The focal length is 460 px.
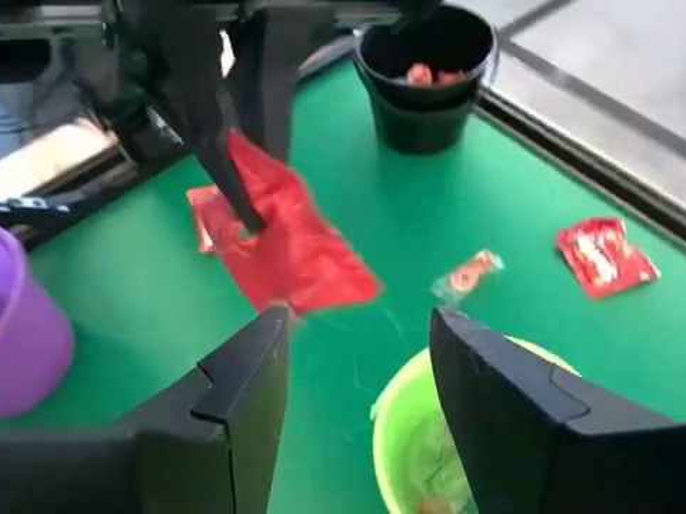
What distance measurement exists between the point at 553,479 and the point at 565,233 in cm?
46.7

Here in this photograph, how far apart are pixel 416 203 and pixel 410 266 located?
82 millimetres

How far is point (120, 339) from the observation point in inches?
18.39

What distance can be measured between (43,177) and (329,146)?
1.254 ft

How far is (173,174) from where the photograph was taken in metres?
0.581

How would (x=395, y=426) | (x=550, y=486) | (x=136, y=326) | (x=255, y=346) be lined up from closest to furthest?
(x=550, y=486) < (x=255, y=346) < (x=395, y=426) < (x=136, y=326)

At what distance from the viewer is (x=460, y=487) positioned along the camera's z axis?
14.24 inches

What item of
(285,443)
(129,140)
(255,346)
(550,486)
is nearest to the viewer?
(550,486)

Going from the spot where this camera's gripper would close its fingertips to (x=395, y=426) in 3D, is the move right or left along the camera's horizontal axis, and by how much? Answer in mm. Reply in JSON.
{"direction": "right", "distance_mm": 31}

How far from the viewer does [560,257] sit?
18.70 inches

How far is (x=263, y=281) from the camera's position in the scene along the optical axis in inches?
6.56

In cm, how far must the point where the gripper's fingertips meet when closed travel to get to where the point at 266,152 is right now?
8.7

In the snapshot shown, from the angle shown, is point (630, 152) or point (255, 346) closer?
point (255, 346)

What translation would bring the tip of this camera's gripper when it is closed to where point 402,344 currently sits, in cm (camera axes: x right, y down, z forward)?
(4.9, 6.5, 33.1)

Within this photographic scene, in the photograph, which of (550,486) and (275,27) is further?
(275,27)

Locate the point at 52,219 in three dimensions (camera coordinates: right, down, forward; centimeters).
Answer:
(-34.2, -4.4, 52.9)

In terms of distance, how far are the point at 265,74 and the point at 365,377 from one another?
32.0 cm

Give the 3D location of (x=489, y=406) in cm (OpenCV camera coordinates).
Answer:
(2.4, 2.5, 7.8)

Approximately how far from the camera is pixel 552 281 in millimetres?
462

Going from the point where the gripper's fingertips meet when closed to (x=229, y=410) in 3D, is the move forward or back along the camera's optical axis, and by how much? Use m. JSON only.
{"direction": "back", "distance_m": 0.048}

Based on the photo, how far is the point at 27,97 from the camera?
1.645 meters

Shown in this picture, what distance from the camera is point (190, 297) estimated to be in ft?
1.594

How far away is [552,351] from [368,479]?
0.199 metres

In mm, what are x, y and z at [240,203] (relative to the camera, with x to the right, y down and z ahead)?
(-36, -19, 163)

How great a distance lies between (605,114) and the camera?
1687 mm

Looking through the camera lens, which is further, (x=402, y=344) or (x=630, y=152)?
(x=630, y=152)

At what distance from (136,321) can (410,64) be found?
1.446 ft
